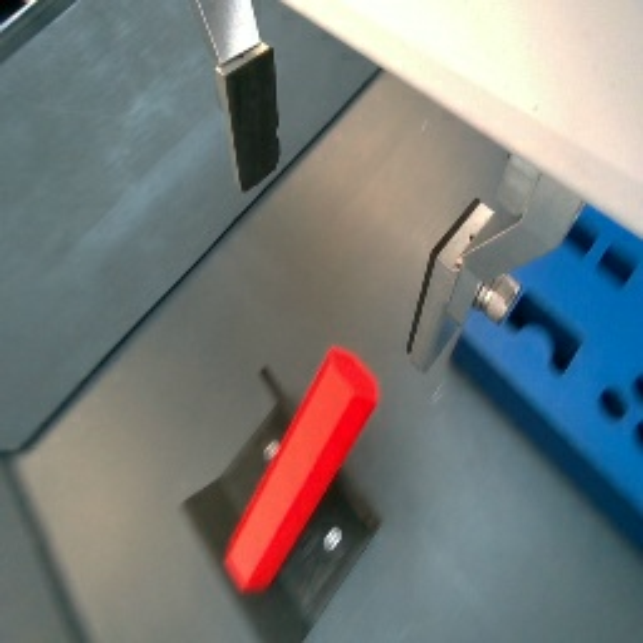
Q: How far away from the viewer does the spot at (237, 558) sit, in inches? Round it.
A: 11
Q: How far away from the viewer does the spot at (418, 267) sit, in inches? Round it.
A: 15
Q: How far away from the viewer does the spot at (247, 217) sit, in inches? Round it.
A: 17
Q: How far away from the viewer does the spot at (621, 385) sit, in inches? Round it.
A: 11
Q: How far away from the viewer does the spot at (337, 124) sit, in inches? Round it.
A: 18
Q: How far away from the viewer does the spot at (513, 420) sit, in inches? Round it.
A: 13
